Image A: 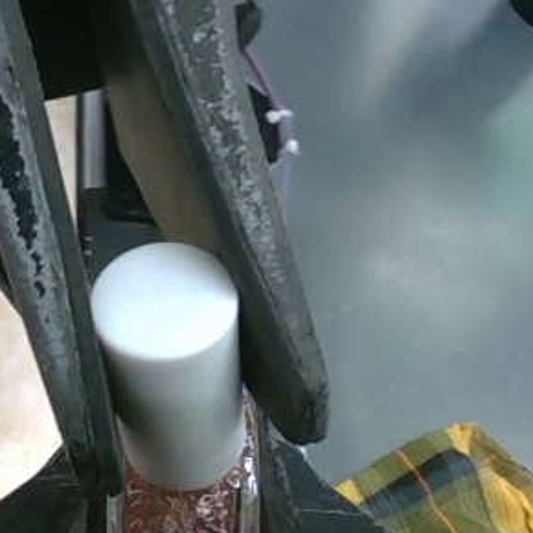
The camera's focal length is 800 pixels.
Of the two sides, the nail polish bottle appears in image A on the left.
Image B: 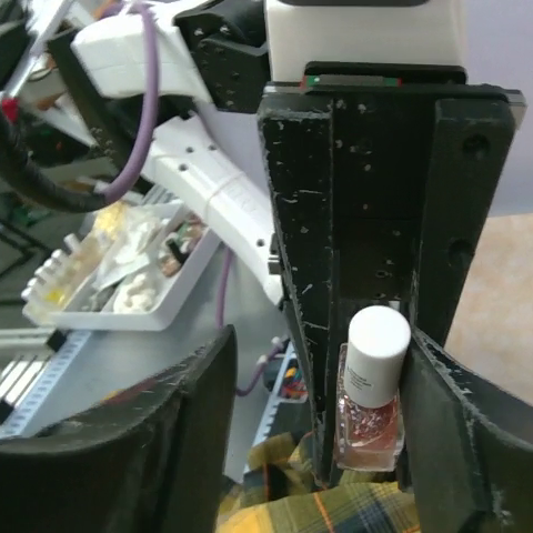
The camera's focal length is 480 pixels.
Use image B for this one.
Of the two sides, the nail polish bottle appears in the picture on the right.
